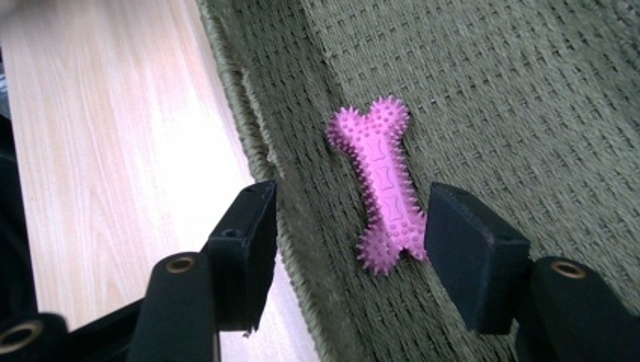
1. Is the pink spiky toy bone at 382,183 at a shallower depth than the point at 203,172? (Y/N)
Y.
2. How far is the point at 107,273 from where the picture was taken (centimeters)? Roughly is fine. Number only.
27
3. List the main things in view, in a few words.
Pink spiky toy bone, dark green woven material, pale wooden surface, black gripper jaws
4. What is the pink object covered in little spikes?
It is a bone-shaped toy, like a dog's chew toy.
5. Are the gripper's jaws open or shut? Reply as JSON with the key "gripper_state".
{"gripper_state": "open"}
